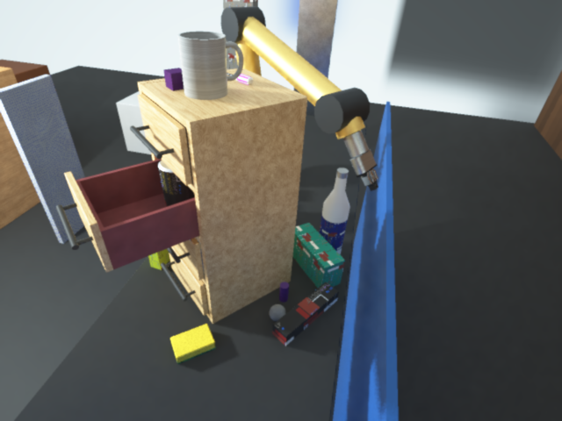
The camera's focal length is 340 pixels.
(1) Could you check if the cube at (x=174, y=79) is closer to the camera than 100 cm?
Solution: yep
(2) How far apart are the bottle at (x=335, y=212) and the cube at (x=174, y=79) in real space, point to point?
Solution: Best guess: 53.4 cm.
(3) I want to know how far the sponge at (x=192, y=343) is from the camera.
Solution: Looks like 79.1 cm.
